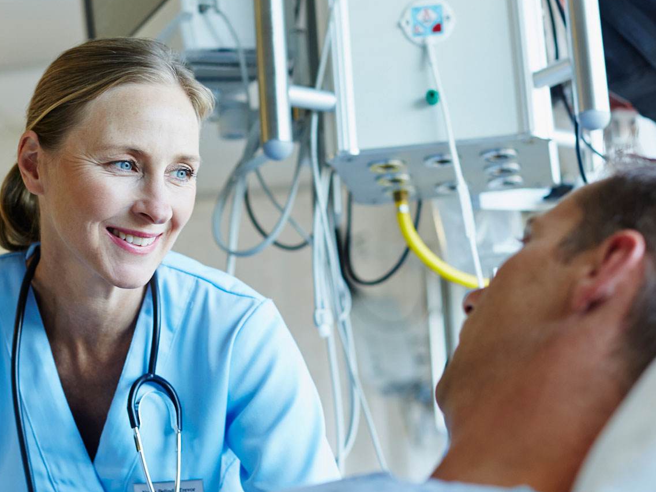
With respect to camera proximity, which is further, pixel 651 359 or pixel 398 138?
pixel 398 138

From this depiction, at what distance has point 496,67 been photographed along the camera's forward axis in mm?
1429

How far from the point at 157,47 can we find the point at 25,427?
53cm

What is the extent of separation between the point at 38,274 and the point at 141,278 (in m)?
0.20

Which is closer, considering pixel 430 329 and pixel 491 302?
pixel 491 302

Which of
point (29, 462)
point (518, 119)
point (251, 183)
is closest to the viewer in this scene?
point (29, 462)

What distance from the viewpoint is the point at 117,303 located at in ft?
4.09

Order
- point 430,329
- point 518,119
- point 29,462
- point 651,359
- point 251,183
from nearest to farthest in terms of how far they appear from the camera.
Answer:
point 651,359, point 29,462, point 518,119, point 430,329, point 251,183

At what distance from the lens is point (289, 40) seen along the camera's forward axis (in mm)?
1757

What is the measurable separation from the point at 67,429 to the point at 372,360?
105 inches

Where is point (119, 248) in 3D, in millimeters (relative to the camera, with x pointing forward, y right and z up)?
(1172, -258, -4)

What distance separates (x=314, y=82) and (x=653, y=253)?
107 centimetres

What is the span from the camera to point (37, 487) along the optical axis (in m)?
1.18

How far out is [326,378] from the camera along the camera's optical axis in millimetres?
3957

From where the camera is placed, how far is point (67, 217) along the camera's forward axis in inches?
46.4

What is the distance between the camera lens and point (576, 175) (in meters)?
1.94

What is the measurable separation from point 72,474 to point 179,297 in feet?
0.87

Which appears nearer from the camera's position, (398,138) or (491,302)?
(491,302)

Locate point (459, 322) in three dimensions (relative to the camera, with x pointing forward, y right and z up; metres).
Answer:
(3.50, 0.47, -0.27)

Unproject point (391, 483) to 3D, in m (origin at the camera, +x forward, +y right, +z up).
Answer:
(0.61, 0.04, -0.15)

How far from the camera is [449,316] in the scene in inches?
137

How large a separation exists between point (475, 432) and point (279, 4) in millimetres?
779

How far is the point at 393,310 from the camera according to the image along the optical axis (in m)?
3.90
